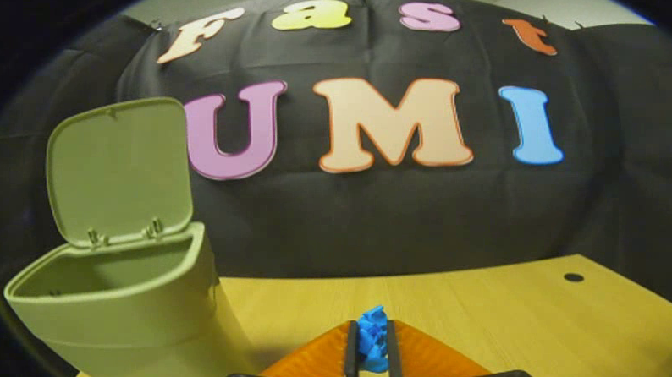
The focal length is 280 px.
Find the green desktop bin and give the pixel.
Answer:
(125, 311)

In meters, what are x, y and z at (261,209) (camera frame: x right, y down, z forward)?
(-0.193, 0.057, 0.672)

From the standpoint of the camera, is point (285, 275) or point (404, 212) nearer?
point (404, 212)

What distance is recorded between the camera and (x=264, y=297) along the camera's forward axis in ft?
2.09

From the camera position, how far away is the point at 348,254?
68.3 centimetres

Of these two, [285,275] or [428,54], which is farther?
[285,275]

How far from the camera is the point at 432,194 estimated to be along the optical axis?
1.966 feet

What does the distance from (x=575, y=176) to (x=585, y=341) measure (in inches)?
20.56

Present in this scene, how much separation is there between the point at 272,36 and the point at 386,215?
0.64 metres

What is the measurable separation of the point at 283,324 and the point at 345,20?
88.0cm

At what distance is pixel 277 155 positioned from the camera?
625 mm

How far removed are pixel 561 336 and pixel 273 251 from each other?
72.8cm

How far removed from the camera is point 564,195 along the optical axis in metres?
0.54

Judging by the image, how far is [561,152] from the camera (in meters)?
0.52

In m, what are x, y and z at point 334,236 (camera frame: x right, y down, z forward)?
(-0.005, 0.138, 0.669)

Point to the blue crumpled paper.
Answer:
[371, 333]

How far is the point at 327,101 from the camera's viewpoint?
58.1cm

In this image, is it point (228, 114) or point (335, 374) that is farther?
point (228, 114)

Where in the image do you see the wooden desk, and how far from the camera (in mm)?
[527, 319], 356 mm

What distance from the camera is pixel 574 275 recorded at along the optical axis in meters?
0.46
